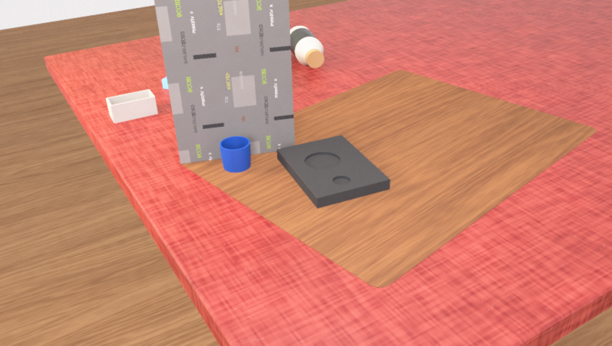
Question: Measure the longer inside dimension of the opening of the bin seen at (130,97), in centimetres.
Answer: 6.0 centimeters

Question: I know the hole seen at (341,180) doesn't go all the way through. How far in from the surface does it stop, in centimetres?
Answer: 0.4 centimeters

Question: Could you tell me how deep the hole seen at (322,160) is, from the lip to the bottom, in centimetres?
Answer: 0.4 centimeters

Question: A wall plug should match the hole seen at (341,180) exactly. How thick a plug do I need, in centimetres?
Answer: 2.0 centimeters

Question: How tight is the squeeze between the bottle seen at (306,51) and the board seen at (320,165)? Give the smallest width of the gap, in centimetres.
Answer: 26.3 centimeters

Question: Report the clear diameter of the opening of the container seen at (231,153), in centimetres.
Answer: 3.3 centimeters

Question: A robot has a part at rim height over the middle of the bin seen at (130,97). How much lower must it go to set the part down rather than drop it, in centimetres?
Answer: 2.6 centimeters

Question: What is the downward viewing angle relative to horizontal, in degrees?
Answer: 31 deg

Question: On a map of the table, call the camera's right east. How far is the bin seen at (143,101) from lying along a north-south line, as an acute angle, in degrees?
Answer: 63 deg

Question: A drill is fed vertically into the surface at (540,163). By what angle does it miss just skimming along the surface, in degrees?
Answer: 90 deg

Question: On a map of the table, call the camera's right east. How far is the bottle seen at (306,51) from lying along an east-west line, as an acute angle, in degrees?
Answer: 76 deg

